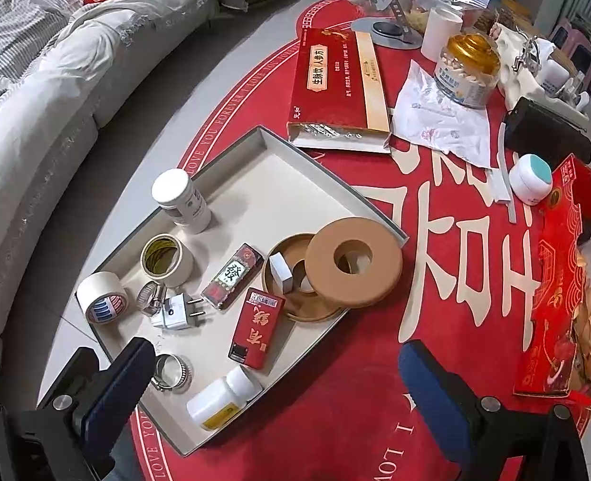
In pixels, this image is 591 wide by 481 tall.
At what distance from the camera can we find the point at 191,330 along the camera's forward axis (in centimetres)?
25.8

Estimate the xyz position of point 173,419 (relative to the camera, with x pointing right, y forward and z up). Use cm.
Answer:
(-11.4, 22.5, -17.0)

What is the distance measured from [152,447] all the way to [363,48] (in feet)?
1.989

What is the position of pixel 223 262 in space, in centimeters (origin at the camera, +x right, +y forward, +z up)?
(-7.1, 28.3, -2.1)

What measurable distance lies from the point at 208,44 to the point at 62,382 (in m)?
1.521

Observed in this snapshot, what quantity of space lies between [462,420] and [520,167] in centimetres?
35.8

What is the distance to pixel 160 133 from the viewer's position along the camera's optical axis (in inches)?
36.55

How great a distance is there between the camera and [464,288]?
0.268 metres

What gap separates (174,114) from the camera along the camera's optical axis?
963mm

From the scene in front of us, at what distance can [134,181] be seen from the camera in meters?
0.854

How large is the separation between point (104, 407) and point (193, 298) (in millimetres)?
210

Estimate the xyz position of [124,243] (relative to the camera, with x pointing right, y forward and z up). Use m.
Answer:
(-0.177, 0.267, -0.002)

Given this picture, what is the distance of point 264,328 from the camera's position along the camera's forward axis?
23.8cm

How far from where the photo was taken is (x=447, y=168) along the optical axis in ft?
1.069

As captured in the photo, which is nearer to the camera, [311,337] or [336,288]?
[336,288]

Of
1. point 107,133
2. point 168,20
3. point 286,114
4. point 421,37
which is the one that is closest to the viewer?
point 286,114

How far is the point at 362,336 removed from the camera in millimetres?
256

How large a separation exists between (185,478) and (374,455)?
18.5cm

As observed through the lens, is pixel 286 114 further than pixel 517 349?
Yes

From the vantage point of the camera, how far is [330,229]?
259 mm

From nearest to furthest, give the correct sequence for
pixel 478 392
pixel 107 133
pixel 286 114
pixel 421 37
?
pixel 478 392, pixel 286 114, pixel 421 37, pixel 107 133

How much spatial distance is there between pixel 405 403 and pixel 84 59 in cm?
105.4

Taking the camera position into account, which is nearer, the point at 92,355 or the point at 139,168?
the point at 92,355
